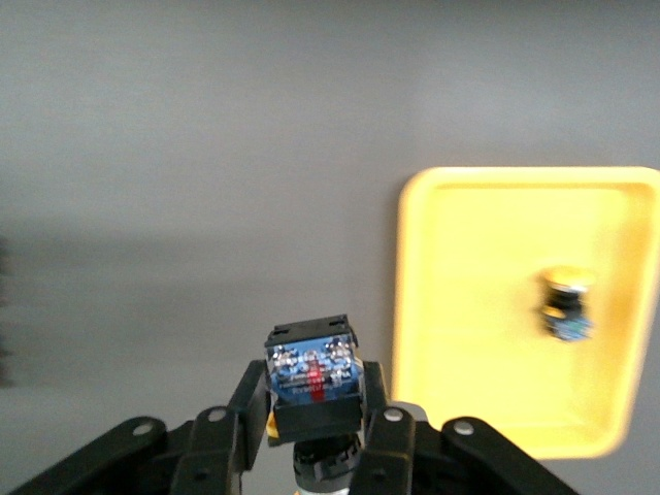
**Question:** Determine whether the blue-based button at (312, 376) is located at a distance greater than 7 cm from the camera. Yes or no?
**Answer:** yes

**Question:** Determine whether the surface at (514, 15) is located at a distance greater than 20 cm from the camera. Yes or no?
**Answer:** yes

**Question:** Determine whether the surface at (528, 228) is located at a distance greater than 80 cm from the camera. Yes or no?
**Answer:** no

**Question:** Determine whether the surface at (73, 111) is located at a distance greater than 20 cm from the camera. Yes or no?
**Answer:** yes

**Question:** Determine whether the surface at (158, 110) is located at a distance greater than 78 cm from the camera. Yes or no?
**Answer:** no

